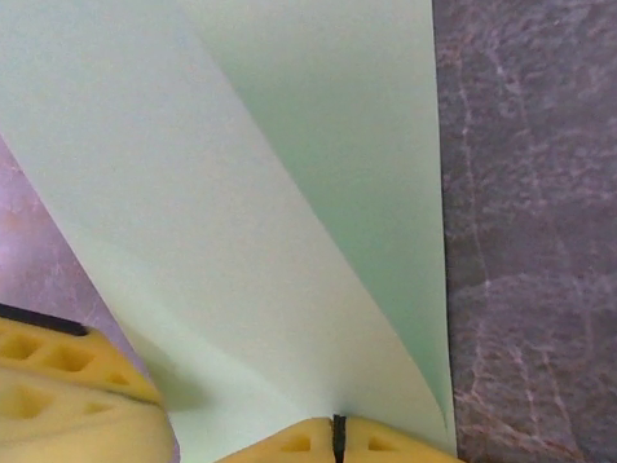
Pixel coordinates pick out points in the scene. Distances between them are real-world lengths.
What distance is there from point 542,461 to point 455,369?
17 mm

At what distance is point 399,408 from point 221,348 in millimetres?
55

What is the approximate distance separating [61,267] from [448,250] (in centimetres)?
20.3

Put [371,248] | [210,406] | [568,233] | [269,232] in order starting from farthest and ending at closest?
[210,406]
[269,232]
[371,248]
[568,233]

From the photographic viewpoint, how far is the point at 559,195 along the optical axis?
0.192ft

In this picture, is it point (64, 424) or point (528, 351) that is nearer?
point (528, 351)

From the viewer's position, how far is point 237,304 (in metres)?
0.12

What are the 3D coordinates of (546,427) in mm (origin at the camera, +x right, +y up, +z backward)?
(31, -26, -63)

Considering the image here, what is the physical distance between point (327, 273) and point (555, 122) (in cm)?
4.6

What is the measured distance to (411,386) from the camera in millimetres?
80

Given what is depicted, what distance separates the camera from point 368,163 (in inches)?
3.16

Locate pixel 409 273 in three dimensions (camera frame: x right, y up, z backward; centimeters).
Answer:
(1.6, -0.6, -7.7)

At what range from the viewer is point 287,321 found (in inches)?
4.00

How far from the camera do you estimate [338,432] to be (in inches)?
3.22

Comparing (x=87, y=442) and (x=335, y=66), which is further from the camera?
(x=87, y=442)

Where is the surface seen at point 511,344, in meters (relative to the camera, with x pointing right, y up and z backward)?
(0.027, -0.015, -0.066)

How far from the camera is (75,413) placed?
10.6cm

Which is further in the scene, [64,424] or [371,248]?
[64,424]

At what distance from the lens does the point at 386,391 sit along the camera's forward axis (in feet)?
0.28

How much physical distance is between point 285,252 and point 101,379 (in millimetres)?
57

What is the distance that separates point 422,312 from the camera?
0.250 ft

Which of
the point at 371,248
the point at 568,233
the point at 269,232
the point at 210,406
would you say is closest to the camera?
the point at 568,233

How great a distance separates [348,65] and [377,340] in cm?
4.5
